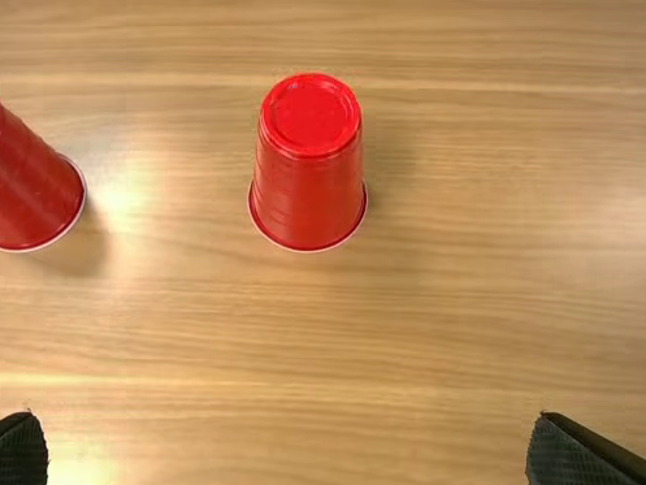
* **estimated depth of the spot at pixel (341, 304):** 38 centimeters
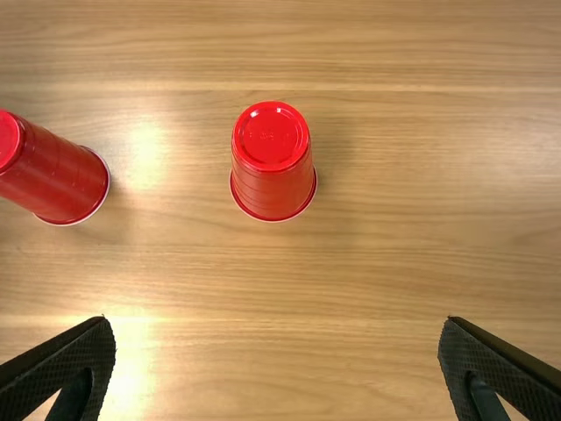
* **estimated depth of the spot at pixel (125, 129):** 40 centimeters
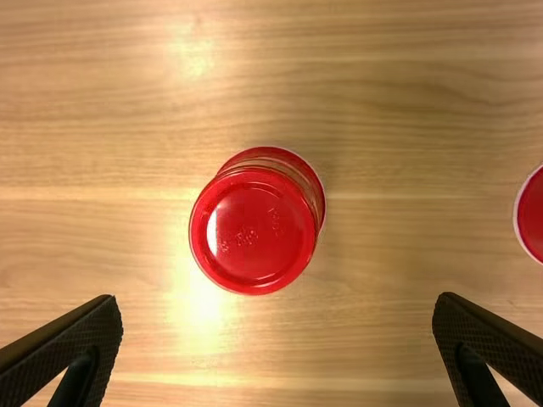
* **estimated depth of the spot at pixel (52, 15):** 26 centimeters
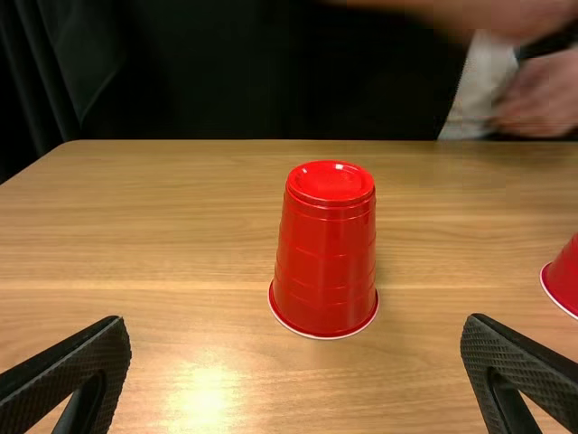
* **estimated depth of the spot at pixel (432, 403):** 23 centimeters
